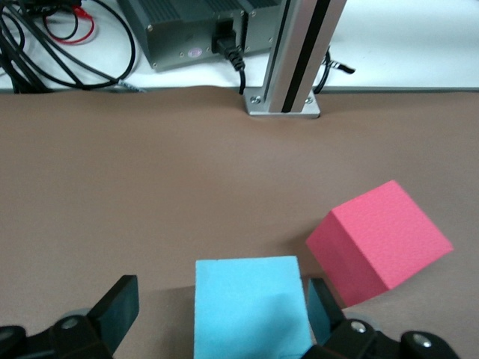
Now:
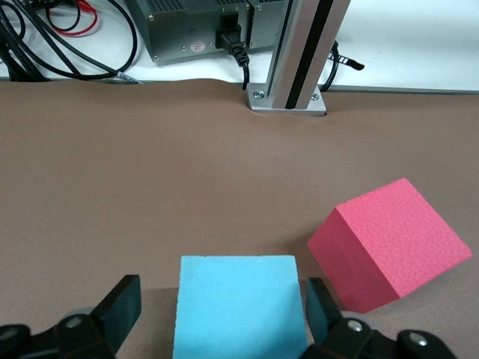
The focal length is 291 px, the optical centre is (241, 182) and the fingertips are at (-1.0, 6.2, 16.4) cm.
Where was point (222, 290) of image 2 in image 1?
[234, 289]
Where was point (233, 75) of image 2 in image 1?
[230, 79]
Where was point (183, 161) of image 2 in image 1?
[187, 167]
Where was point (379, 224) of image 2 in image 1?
[370, 224]
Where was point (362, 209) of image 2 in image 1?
[355, 211]
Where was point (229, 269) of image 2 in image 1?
[239, 271]
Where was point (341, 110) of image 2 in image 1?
[334, 111]
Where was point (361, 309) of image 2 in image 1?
[356, 299]
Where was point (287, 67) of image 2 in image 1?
[282, 75]
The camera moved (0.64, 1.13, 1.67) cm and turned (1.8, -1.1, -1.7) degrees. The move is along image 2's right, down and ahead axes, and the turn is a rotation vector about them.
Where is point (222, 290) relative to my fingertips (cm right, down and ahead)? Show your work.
Match in image 1: (234, 289)
Lens distortion: small
Without the rotation = (234, 289) rotated by (-1.8, 1.1, 1.7) degrees = (236, 299)
Parallax in x = 236 − 222 = 14 px
Pixels from centre = 236 − 241 = -5 px
Depth = (focal length × move right − pixels from centre × move ahead) ÷ parallax = (291 × 0.64 − (-5) × 1.67) ÷ 14 = (186.24 − (-8.35)) ÷ 14 = 194.59 ÷ 14 = 13.9 cm
Right of the camera = (x − centre x) × depth ÷ focal length = (222 − 241) × 13.9 ÷ 291 = -0.9 cm
Down from the camera = (y − centre y) × depth ÷ focal length = (290 − 182) × 13.9 ÷ 291 = 5.2 cm
Offset = (right, down, depth) − fingertips = (-0.9, 5.2, 13.9) − (-1.0, 6.2, 16.4) = (0.1, -1.0, -2.5) cm
Would the fingertips close on that exact spot? maybe
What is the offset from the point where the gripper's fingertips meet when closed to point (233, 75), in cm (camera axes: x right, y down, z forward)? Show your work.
Match in image 1: (230, 79)
Lens distortion: small
Without the rotation = (230, 79) rotated by (-1.8, 1.1, 1.7) degrees = (239, 89)
Parallax in y = 89 − 75 = 14 px
Pixels from centre = 89 − 182 = -93 px
Depth = (focal length × move down − pixels from centre × move ahead) ÷ parallax = (291 × 1.13 − (-93) × 1.67) ÷ 14 = (328.83 − (-155.31)) ÷ 14 = 484.14 ÷ 14 = 34.6 cm
Right of the camera ≈ -0.9 cm
Down from the camera ≈ -12.9 cm
Offset = (right, down, depth) − fingertips = (-0.9, -12.9, 34.6) − (-1.0, 6.2, 16.4) = (0.1, -19.1, 18.2) cm
Would the fingertips close on that exact spot? no
